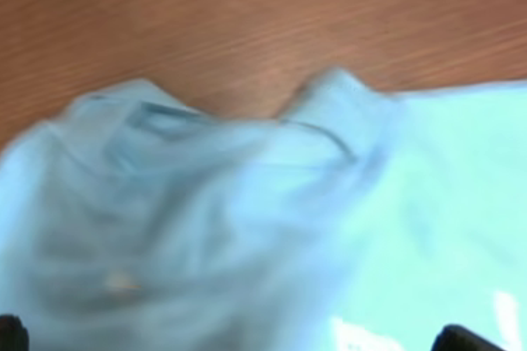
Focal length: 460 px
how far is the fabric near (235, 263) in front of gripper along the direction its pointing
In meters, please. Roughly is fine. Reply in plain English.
0.12 metres forward.
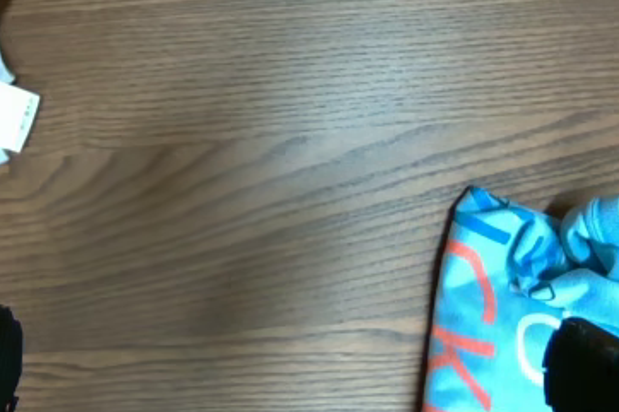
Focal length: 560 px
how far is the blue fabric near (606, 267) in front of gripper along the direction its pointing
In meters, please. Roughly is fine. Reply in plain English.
0.18 metres forward.
